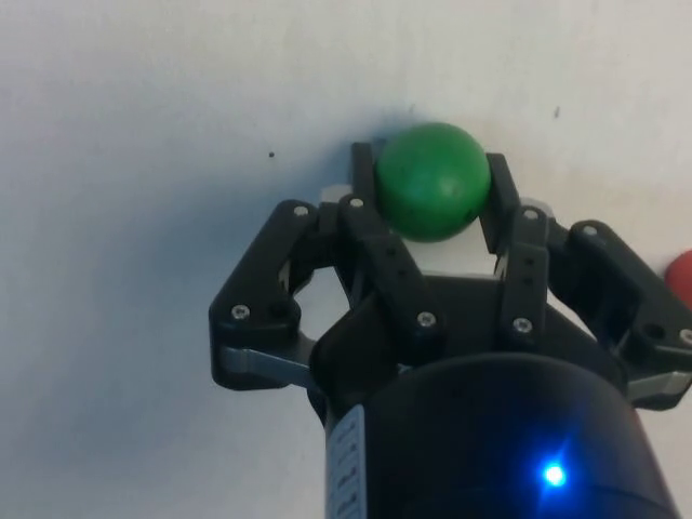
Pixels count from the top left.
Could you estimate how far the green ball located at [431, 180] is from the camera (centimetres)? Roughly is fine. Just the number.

21

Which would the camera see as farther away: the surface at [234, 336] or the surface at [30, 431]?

surface at [30, 431]

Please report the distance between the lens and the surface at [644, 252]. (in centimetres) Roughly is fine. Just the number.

31

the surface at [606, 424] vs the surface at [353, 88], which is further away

surface at [353, 88]

